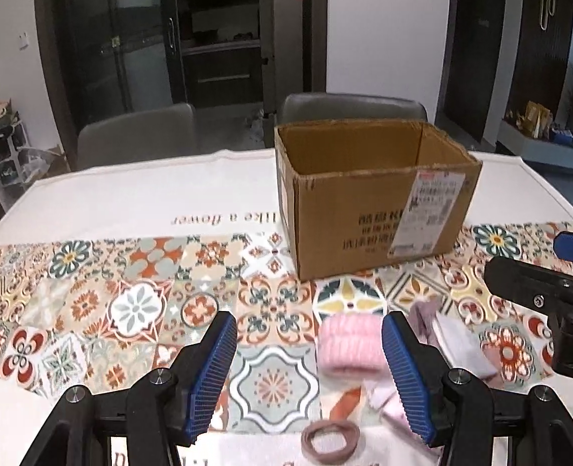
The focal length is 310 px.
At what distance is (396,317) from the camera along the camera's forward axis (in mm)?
107

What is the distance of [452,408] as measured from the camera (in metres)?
0.063

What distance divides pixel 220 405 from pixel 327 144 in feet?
1.158

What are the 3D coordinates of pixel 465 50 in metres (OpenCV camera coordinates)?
(1.878, -1.990, 2.466)

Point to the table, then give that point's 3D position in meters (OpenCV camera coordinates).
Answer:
(78, 204), at (-0.465, -0.064, 0.570)

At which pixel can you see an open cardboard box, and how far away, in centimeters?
(378, 204), 31.7 centimeters

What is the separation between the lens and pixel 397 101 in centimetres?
67.3

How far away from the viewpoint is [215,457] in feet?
0.725

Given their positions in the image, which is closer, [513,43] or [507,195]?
[507,195]

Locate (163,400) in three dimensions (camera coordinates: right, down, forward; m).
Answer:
(-0.034, 0.045, 0.070)

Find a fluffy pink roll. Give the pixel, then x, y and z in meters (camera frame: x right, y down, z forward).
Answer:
(353, 345), at (0.057, 0.097, 0.248)

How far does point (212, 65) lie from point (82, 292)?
10.559ft

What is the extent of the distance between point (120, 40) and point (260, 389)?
172.7cm

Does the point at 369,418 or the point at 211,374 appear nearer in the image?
the point at 211,374

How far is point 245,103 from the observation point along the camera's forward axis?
319.3cm

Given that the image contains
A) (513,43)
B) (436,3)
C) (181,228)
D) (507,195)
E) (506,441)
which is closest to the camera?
(506,441)

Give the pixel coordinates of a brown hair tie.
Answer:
(330, 440)

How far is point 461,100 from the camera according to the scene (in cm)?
277.1

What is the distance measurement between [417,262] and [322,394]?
0.227m

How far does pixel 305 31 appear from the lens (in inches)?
48.17

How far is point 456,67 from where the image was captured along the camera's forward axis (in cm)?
273.4
